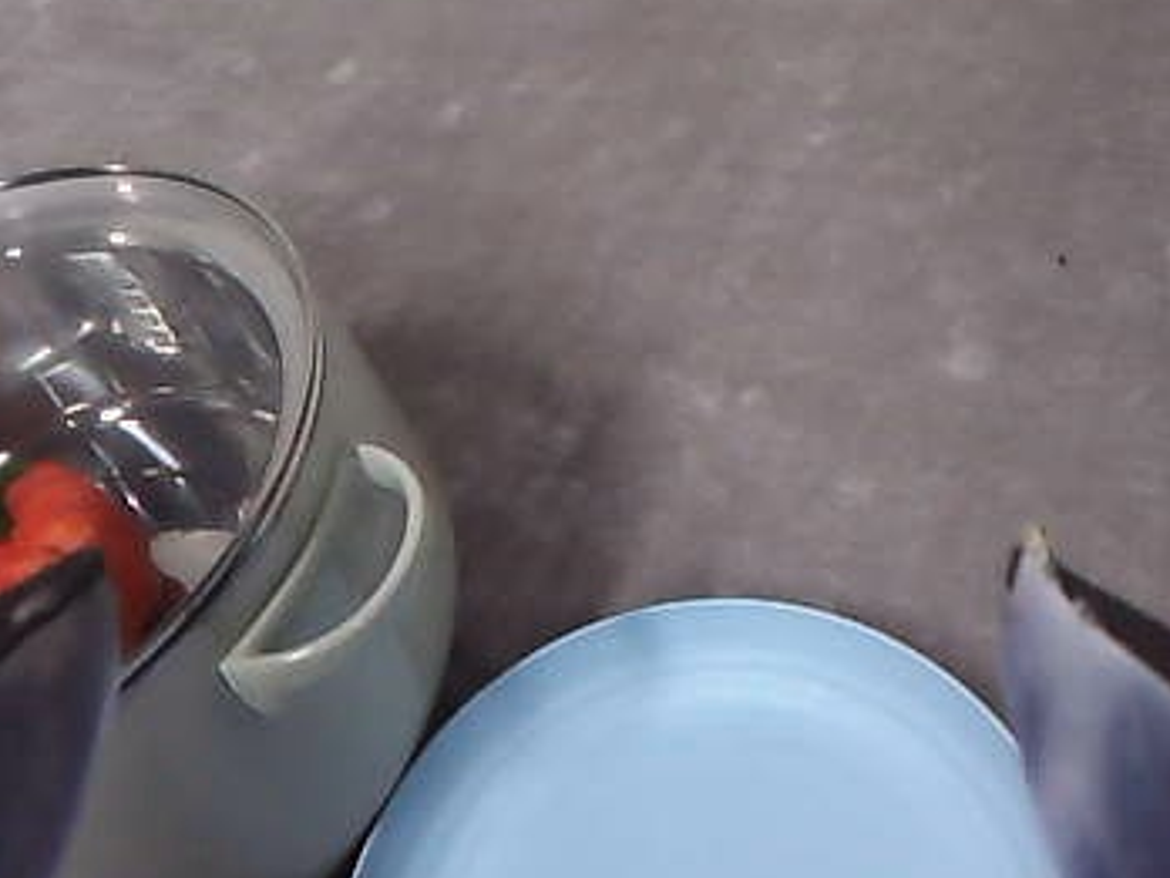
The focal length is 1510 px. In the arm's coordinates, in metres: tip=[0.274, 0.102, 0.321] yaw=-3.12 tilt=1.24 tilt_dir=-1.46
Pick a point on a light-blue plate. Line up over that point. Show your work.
Light-blue plate: at (724, 872)
Where the gripper would land: below the image
Gap right in the image ≈ -0.019 m
Gap up in the image ≈ 0.131 m
Image right, in the arm's axes = (cos(yaw), sin(yaw)) = (cos(-3.12), sin(-3.12)) = (-1.000, -0.022)
Image up, in the arm's axes = (-sin(yaw), cos(yaw)) = (0.022, -1.000)
Move = gap right × image right + gap up × image up = -0.019 × (-1.000, -0.022) + 0.131 × (0.022, -1.000) = (0.022, -0.131) m
Goal = tip + move = (0.274, 0.102) + (0.022, -0.131) = (0.296, -0.029) m
Length of the move = √(0.022² + (-0.131)²) = 0.133 m
Lined up already (within 0.02 m)? 0.133 ≥ 0.02, so no
